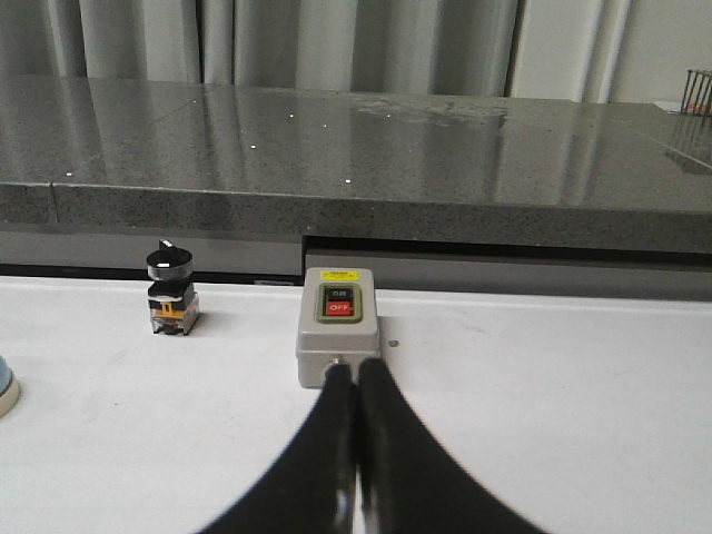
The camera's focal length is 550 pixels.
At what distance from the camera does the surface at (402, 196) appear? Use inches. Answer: About 20.0 in.
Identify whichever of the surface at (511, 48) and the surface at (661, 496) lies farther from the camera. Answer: The surface at (511, 48).
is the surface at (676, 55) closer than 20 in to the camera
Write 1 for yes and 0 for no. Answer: 0
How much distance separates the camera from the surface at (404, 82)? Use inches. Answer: About 44.2 in.
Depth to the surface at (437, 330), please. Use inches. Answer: About 18.9 in.
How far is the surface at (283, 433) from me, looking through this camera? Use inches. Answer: About 14.2 in.
